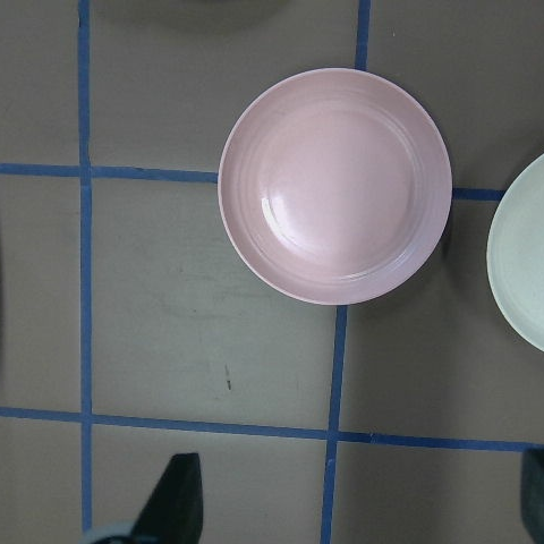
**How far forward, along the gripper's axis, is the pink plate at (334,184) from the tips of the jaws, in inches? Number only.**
12.9

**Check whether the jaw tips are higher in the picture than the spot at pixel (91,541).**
yes

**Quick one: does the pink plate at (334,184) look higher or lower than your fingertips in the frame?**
higher

